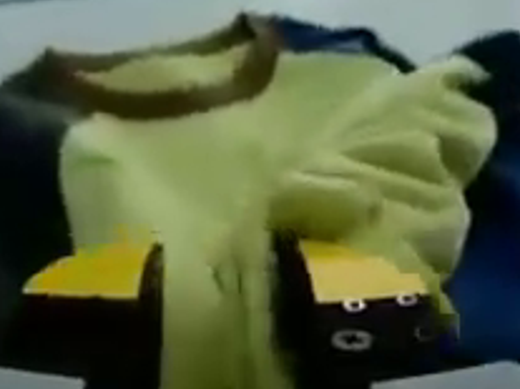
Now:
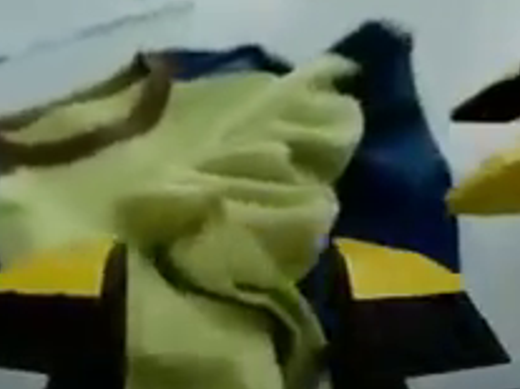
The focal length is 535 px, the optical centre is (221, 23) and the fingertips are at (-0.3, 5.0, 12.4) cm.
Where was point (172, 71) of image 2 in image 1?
[278, 39]
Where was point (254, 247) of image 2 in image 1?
[408, 249]
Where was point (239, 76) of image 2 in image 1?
[354, 59]
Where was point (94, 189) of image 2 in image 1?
[190, 156]
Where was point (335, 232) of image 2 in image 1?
[466, 242]
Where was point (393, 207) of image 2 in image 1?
[509, 221]
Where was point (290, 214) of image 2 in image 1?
[439, 217]
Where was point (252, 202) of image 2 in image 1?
[400, 198]
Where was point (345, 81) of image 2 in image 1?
[472, 86]
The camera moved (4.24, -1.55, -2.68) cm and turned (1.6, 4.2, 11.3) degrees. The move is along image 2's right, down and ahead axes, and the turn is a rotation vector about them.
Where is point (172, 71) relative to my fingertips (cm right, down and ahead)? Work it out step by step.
Match in image 1: (278, 39)
Lens distortion: small
Without the rotation = (278, 39) rotated by (-1.6, -4.2, -11.3) degrees = (242, 46)
Parallax in x = 242 - 172 = 70 px
Pixels from centre = 242 - 221 = 21 px
Depth = (focal length * move right - pixels from centre * move ahead) / parallax = (535 * 4.24 - 21 * (-2.68)) / 70 = (2268.4 - (-56.28)) / 70 = 2324.68 / 70 = 33.2 cm
Right of the camera = (x - centre x) * depth / focal length = (172 - 221) * 33.2 / 535 = -3.0 cm
Down from the camera = (y - centre y) * depth / focal length = (71 - 23) * 33.2 / 535 = 3.0 cm
From the fingertips = (right, down, depth) - fingertips = (-3.0, 3.0, 33.2) - (-0.3, 5.0, 12.4) = (-2.7, -2.0, 20.8) cm
If I closed now, would that point be between the fingertips? no
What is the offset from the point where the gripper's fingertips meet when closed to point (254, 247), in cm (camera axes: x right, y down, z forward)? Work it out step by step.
Match in image 1: (408, 249)
Lens distortion: too large to triangulate
Estimated depth ≈ 15.7 cm
Right of the camera ≈ 1.1 cm
Down from the camera ≈ 7.0 cm
From the fingertips = (right, down, depth) - fingertips = (1.1, 7.0, 15.7) - (-0.3, 5.0, 12.4) = (1.4, 2.0, 3.3) cm
If I closed now, would that point be between the fingertips? no
